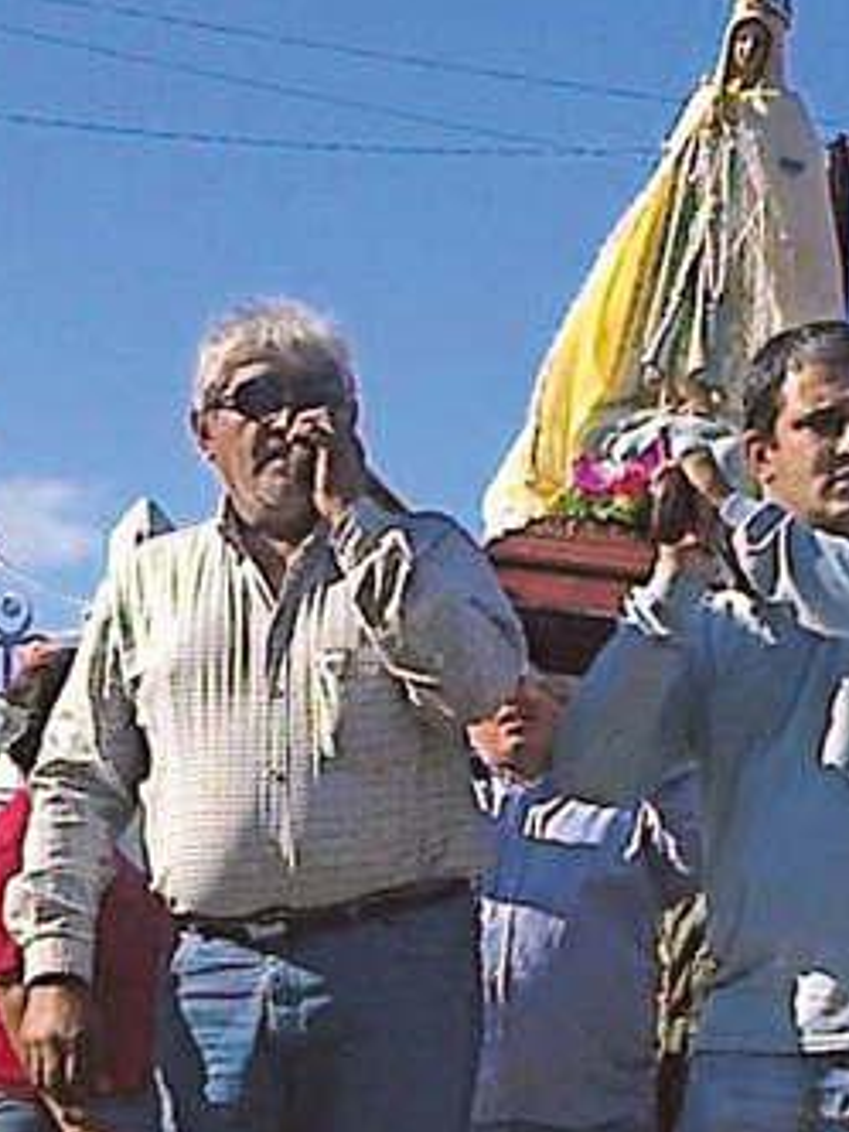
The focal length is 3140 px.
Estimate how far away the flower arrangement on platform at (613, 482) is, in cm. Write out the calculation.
Endpoints: (576, 459), (670, 459)
Physical size ≈ 21.9 cm
Apparent size = 670 - 576 = 94 px
Distance = focal length * physical size / apparent size = 3140 * 21.9 / 94 = 731.6 cm
